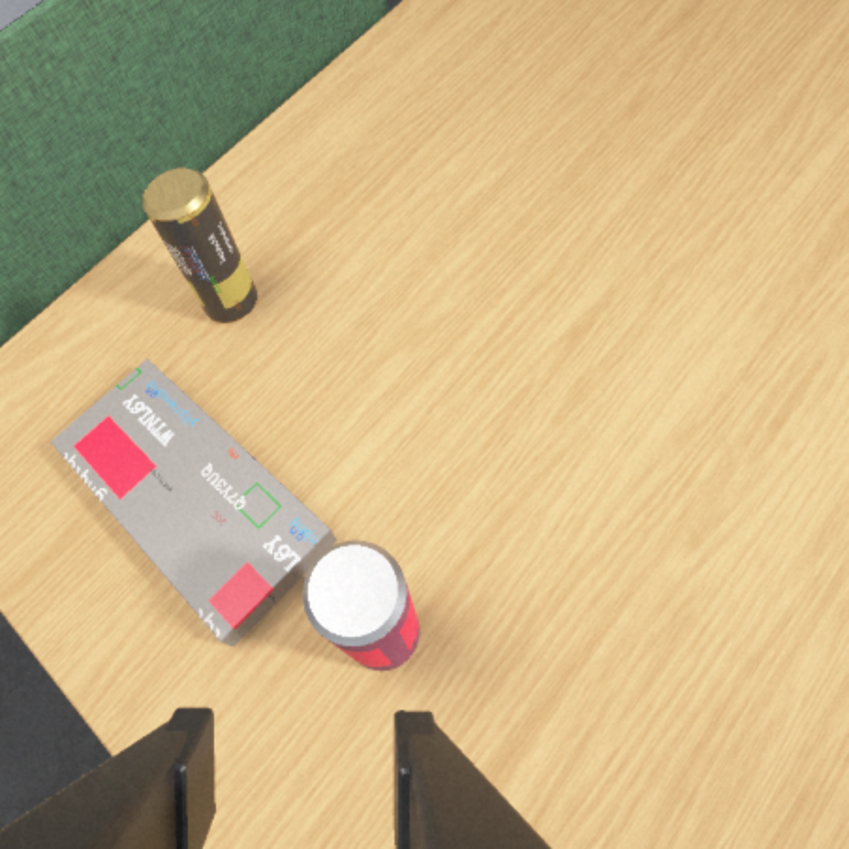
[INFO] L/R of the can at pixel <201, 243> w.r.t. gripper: Left
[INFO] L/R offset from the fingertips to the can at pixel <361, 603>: Right 8mm
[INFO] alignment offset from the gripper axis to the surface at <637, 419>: Right 215mm and up 41mm
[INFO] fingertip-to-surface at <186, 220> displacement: Left 124mm, up 189mm and forward 363mm
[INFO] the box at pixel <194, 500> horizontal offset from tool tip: Left 120mm
